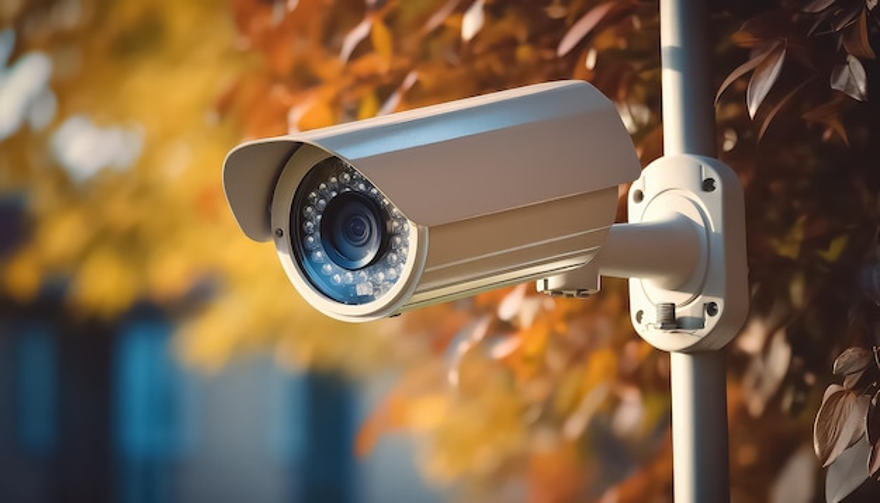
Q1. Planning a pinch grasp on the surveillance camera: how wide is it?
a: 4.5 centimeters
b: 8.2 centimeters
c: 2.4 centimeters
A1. b

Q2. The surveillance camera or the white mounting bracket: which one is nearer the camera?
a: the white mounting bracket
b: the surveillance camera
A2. b

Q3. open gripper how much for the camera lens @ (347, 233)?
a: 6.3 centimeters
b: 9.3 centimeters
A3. a

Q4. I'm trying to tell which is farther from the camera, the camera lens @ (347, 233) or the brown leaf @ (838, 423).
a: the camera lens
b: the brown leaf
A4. b

